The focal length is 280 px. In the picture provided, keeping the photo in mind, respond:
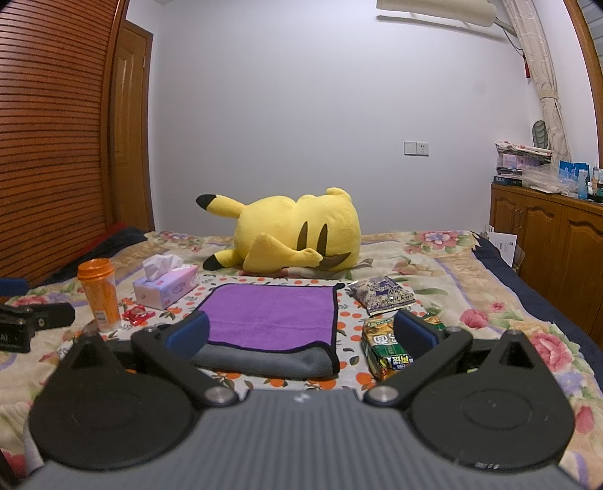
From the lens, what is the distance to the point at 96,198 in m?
0.898

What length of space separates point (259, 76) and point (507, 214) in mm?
1920

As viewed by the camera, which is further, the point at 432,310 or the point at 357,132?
the point at 357,132

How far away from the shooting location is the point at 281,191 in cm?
188.9

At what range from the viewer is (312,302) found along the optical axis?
60.3 cm

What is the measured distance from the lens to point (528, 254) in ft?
3.970

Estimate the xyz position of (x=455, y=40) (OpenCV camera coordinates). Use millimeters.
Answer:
(1121, -1516, 1394)

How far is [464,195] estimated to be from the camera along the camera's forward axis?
170.1 cm

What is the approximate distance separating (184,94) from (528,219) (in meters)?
2.491

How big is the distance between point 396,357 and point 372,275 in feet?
1.487

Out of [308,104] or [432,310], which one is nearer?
[432,310]

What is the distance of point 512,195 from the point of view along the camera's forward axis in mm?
1365

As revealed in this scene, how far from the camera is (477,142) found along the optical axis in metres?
1.584

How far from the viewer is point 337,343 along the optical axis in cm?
45.4

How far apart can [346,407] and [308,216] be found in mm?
772

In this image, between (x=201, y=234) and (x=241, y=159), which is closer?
(x=241, y=159)

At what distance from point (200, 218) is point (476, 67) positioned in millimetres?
2392

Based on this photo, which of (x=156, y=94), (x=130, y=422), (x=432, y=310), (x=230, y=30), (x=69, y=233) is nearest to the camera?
(x=130, y=422)

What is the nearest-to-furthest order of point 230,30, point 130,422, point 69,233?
1. point 130,422
2. point 69,233
3. point 230,30

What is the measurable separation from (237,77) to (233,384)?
1991mm

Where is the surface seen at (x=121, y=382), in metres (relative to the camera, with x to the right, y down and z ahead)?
(-0.044, 0.033, 0.052)

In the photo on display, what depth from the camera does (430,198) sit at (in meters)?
1.750

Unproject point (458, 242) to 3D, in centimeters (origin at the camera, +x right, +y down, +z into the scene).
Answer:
(61.8, -1.9, 98.6)
